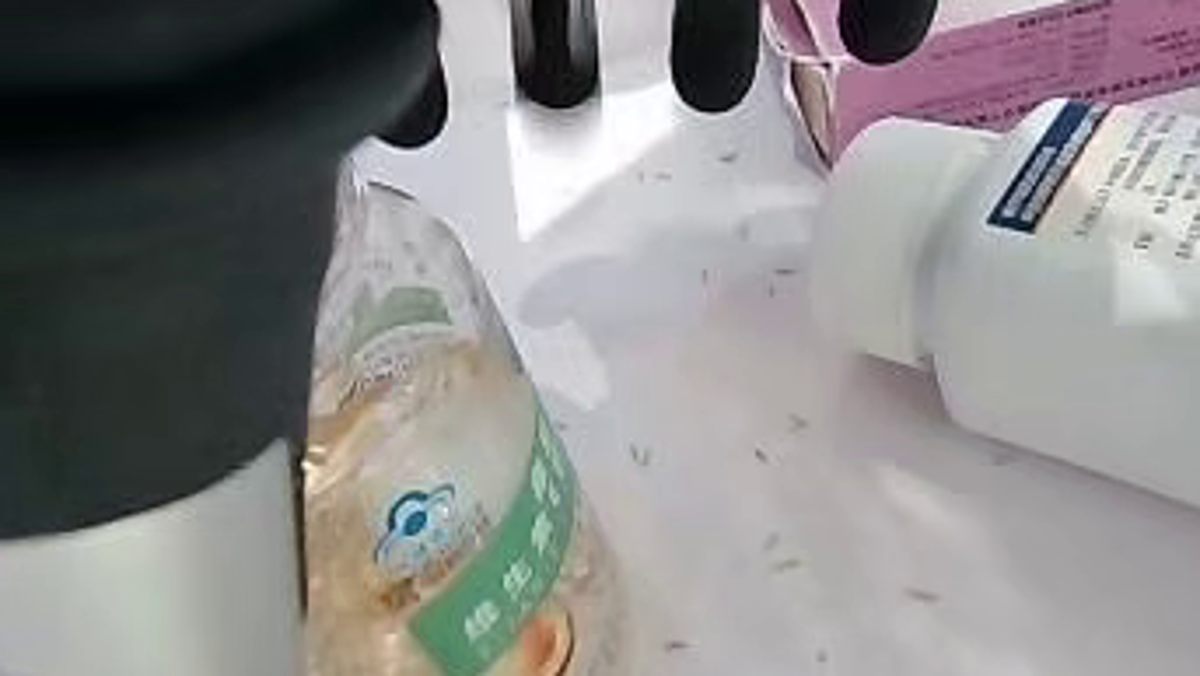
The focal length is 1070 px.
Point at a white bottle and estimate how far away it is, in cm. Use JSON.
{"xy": [1135, 292], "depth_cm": 12.8}
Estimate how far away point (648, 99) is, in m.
0.235
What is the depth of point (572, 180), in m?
0.220
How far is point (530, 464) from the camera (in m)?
0.122
